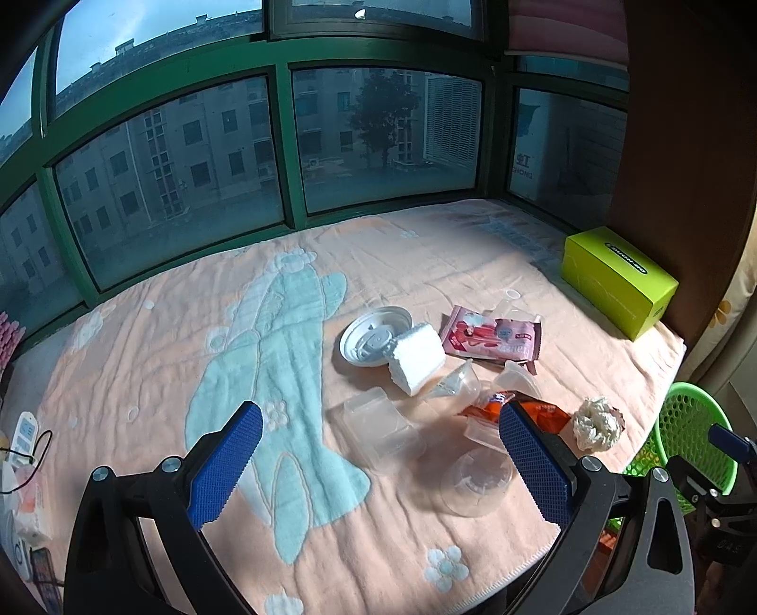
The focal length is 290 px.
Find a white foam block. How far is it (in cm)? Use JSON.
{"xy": [414, 353], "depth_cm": 29.1}
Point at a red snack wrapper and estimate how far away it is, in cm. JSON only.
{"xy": [471, 334], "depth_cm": 36.2}
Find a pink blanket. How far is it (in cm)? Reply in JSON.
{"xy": [154, 368], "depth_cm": 34.1}
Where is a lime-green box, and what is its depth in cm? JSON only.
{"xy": [621, 280], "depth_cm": 33.6}
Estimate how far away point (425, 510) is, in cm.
21.6
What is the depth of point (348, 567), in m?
0.177
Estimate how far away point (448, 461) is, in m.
0.252
